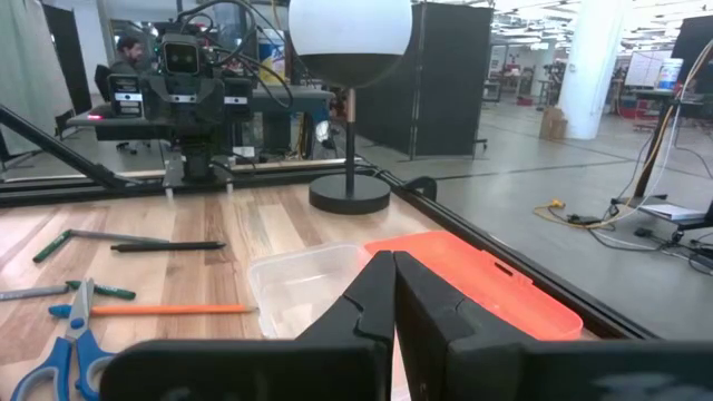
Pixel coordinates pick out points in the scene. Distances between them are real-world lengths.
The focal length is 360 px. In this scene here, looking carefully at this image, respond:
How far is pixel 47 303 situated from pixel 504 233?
8.773 ft

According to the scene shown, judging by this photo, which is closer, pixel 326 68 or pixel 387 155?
pixel 326 68

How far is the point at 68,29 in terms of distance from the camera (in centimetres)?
400.9

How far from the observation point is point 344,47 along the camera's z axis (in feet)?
1.76

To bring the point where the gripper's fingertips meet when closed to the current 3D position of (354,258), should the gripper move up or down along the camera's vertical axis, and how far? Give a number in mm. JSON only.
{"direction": "down", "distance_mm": 48}

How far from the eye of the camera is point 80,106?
420.4cm

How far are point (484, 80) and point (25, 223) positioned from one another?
4473 millimetres

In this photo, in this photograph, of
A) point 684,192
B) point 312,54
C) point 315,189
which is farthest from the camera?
point 684,192

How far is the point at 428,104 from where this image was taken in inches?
168.24

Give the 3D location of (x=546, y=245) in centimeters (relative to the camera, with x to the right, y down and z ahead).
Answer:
(130.9, 29.2, 250.3)

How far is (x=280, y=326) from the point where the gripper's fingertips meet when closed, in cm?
27.7

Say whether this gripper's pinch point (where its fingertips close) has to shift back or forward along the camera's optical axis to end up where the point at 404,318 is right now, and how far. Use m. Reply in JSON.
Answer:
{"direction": "back", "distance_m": 0.024}

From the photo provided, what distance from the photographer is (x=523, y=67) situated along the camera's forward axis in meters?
5.12

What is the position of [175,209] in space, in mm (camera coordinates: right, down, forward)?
(-308, 11, 610)

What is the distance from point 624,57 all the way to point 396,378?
18.610 feet

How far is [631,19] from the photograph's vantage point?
4259mm

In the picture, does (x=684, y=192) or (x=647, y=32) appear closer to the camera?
(x=684, y=192)

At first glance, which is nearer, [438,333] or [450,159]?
[438,333]

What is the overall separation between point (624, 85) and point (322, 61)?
5295 millimetres

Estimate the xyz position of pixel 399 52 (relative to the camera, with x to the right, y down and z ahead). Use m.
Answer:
(0.065, -0.237, 0.568)

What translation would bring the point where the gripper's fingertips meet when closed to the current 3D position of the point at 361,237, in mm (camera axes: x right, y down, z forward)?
(-5, 33, 437)

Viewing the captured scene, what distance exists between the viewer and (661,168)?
288.0 cm

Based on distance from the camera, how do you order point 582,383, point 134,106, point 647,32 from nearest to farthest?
point 582,383, point 134,106, point 647,32

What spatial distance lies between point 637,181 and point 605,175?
1174 mm

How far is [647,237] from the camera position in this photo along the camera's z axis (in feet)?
8.79

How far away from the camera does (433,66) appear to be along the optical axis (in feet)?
13.50

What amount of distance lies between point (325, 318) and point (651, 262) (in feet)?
9.81
